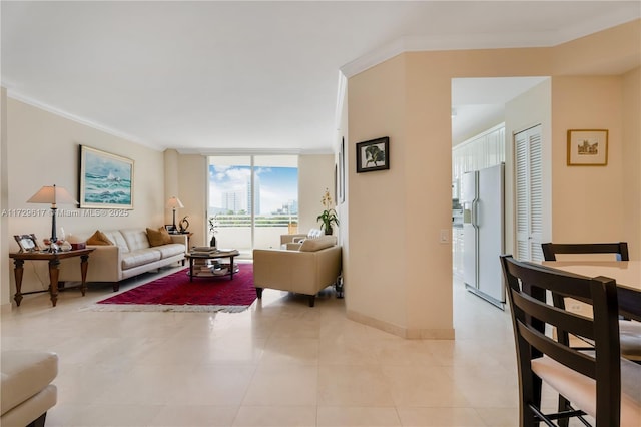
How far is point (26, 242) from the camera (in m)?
3.754
